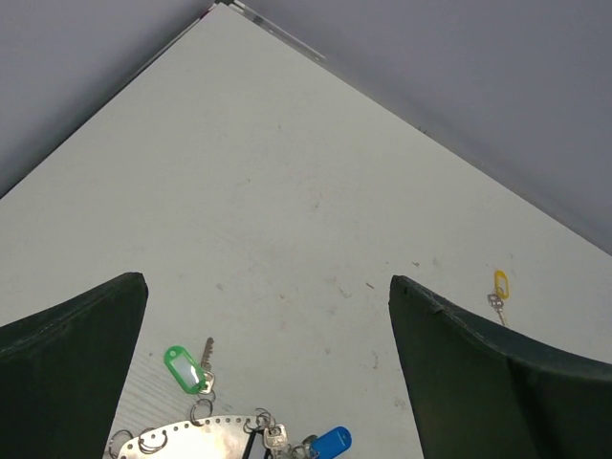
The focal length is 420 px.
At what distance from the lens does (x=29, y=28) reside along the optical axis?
0.323 m

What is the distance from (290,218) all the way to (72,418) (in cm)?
43.4

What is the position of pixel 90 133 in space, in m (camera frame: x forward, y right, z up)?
(0.458, -0.247, 0.110)

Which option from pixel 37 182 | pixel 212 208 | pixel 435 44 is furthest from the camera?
pixel 435 44

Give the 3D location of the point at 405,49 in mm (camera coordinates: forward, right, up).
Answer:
(702, 165, 300)

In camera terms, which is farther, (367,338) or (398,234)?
(398,234)

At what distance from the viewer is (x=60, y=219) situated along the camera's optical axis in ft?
1.297

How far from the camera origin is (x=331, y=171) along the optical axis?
1.965 feet

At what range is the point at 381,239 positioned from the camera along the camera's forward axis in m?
0.575

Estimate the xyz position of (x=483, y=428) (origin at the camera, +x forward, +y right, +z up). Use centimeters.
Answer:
(8.1, 3.4, -3.8)

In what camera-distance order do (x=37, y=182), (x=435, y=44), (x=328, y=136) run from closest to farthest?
(x=37, y=182) < (x=328, y=136) < (x=435, y=44)

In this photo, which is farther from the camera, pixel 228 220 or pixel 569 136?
pixel 569 136

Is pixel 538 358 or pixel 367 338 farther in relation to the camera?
pixel 367 338

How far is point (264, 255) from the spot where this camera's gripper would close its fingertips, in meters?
0.332

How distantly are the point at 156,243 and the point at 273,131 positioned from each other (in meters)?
0.247

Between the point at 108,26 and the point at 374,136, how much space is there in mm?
415

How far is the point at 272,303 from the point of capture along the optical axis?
45.4cm

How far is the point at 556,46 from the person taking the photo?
0.628 metres

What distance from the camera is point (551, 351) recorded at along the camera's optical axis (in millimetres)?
85

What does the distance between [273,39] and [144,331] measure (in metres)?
0.531

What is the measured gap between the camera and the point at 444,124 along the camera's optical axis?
776 millimetres

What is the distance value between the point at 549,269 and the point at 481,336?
724 millimetres

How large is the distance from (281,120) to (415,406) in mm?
534

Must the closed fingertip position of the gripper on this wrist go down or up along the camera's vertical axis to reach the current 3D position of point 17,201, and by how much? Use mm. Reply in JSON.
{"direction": "up", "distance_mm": 46}

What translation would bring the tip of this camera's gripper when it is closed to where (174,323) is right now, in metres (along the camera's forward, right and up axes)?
(0.247, -0.114, -0.073)

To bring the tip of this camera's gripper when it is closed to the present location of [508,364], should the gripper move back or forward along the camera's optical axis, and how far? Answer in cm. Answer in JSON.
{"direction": "back", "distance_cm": 7.5}

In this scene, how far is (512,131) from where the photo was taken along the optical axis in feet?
2.459
